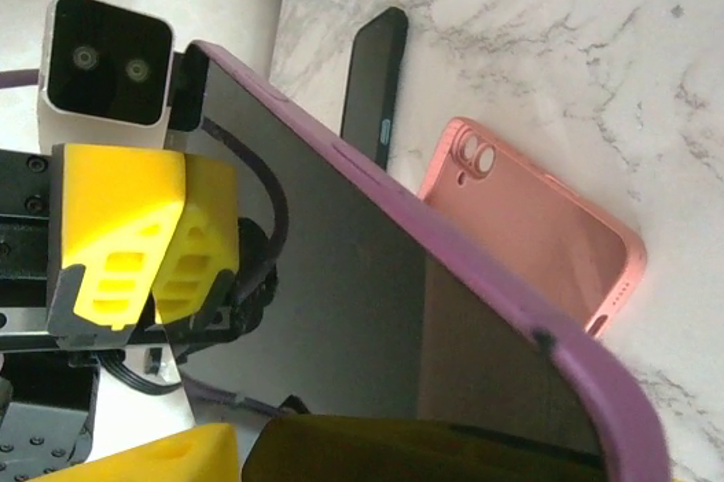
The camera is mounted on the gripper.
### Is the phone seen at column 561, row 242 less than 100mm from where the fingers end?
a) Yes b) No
b

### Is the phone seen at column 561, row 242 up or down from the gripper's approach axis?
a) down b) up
a

